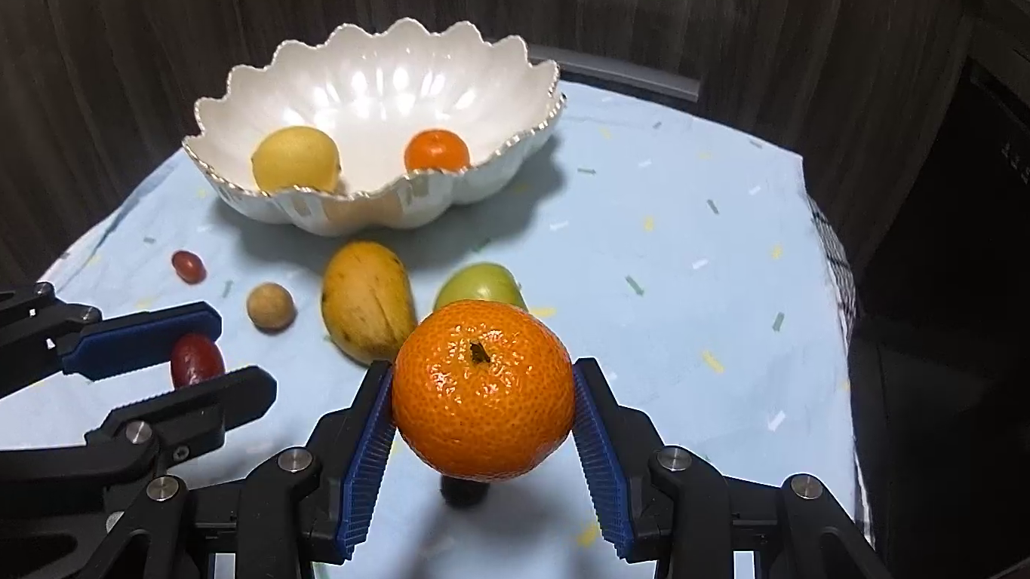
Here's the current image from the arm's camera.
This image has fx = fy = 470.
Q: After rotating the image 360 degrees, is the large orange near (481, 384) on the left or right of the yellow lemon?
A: Right.
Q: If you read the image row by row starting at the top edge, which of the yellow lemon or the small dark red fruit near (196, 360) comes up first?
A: The yellow lemon.
